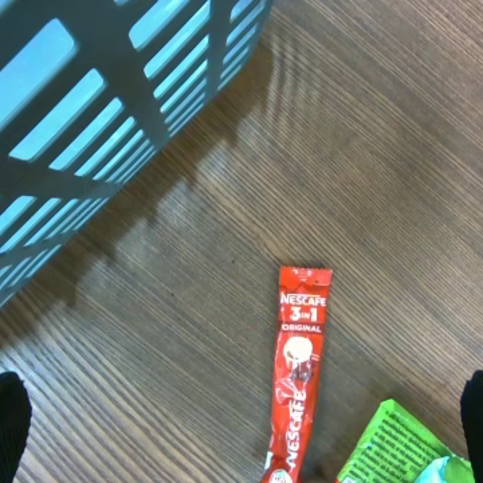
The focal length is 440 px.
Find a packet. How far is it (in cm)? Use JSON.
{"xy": [305, 282], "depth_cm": 28.6}
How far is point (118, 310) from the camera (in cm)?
28.7
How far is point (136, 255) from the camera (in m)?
0.287
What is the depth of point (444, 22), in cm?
29.5
